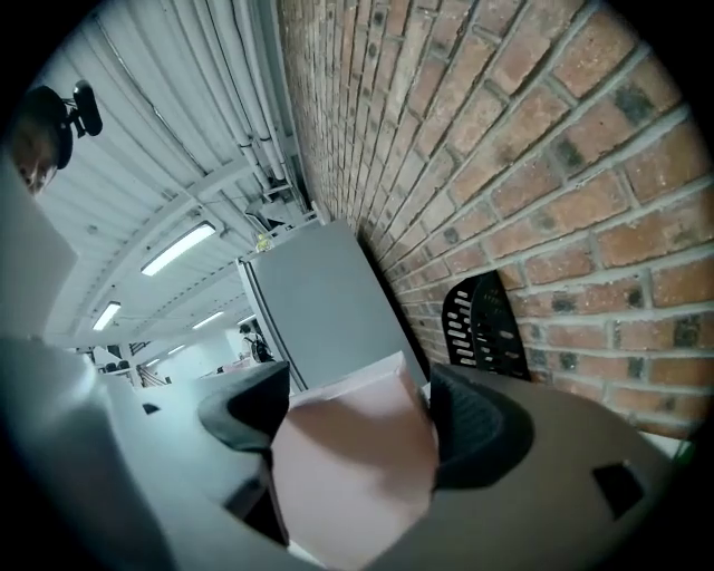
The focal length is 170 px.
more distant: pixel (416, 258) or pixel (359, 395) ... pixel (416, 258)
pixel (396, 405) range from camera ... 8.2cm
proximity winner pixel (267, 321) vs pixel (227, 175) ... pixel (267, 321)
